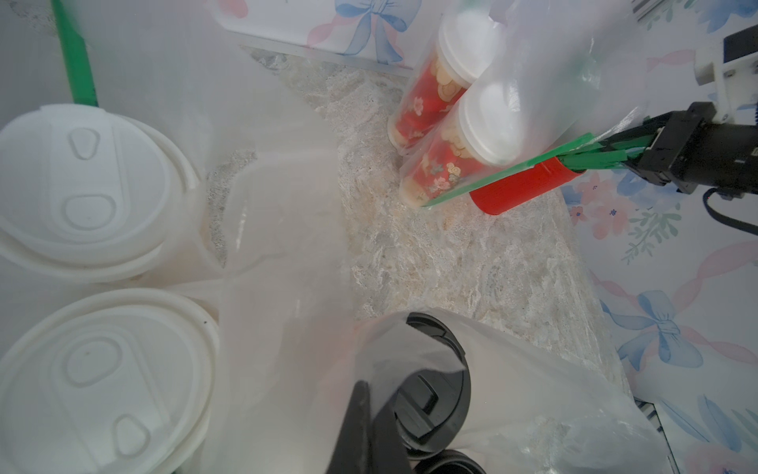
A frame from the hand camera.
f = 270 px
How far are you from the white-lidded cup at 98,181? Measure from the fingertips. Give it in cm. Approximately 16.5 cm
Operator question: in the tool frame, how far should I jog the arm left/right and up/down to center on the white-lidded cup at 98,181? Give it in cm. 13.9 cm to the left and 5.3 cm up
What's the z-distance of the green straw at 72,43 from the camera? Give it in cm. Approximately 13.1 cm
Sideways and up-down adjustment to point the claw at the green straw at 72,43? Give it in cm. 14.9 cm to the left and 11.1 cm up
